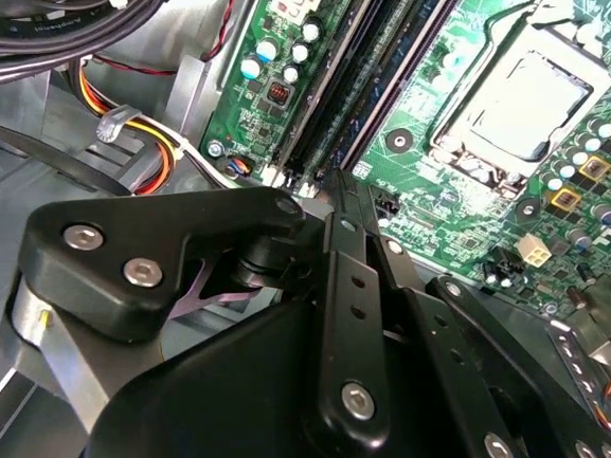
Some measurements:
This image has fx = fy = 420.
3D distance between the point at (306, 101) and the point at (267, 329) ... 11.3cm
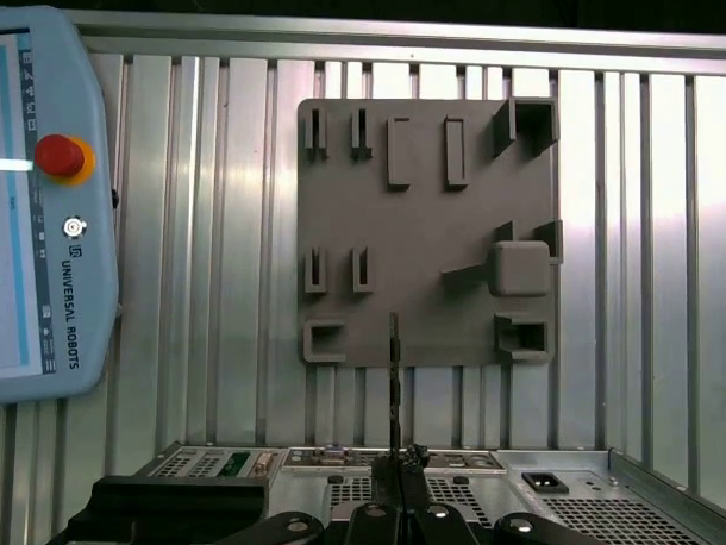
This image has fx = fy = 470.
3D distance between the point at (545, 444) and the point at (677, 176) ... 25.1cm
